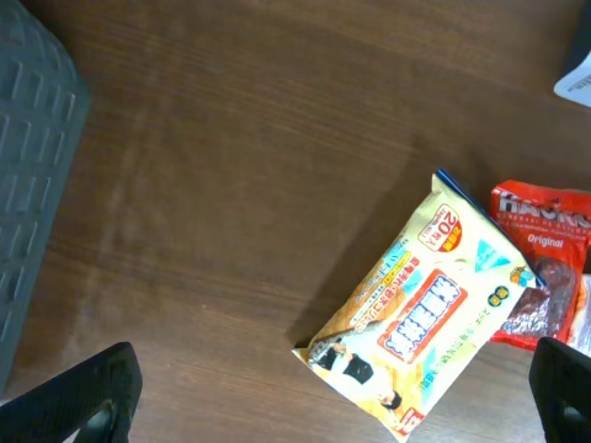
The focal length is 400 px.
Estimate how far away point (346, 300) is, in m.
0.379
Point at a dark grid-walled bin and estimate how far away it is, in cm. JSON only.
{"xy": [15, 94], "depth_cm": 23.8}
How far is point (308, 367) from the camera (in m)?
0.379
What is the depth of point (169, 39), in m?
0.358
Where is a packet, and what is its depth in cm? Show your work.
Location: (429, 305)
Edges: (346, 396), (492, 221)
Size in pixels = √((492 - 346)² + (396 - 221)²) = 228 px
Physical size ≈ 19.8 cm
Distance = focal length · physical size / size in pixels = 400 · 19.8 / 228 = 34.7 cm
